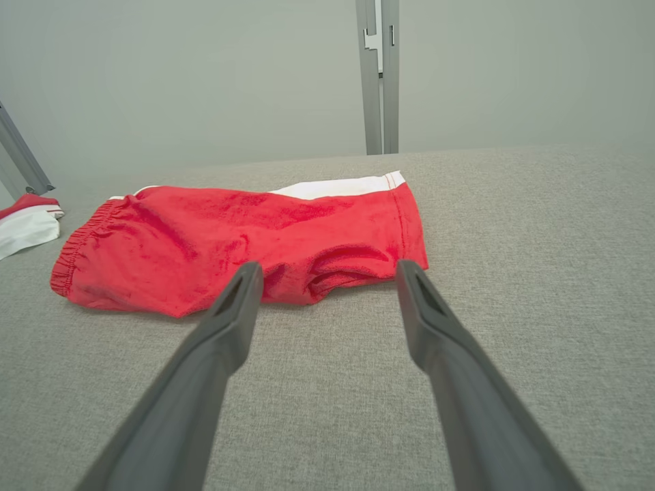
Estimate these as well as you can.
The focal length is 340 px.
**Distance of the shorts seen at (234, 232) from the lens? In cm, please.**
30.0 cm.

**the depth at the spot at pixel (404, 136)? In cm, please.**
77.1 cm.

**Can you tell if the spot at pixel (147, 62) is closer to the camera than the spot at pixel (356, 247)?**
No.

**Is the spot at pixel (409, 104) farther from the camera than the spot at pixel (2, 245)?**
Yes.

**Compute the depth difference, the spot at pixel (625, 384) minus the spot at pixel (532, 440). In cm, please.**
12.9 cm.

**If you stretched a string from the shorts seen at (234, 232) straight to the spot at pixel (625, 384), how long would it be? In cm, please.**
28.9 cm.

